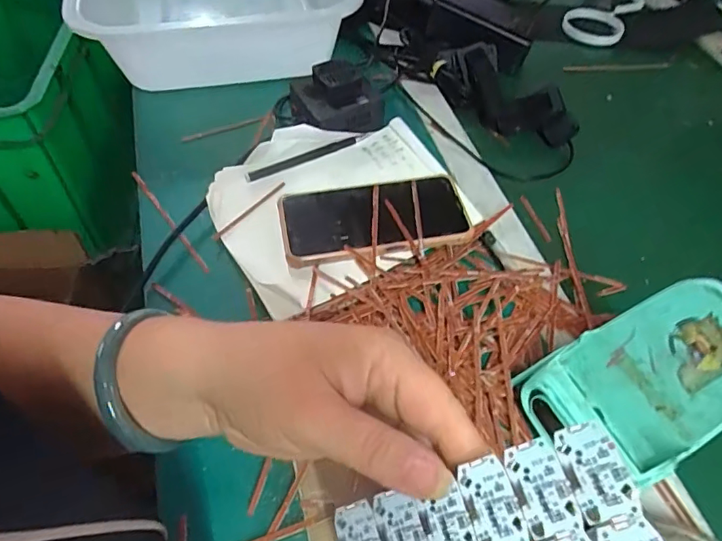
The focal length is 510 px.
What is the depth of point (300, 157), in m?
0.493
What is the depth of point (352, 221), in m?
0.442
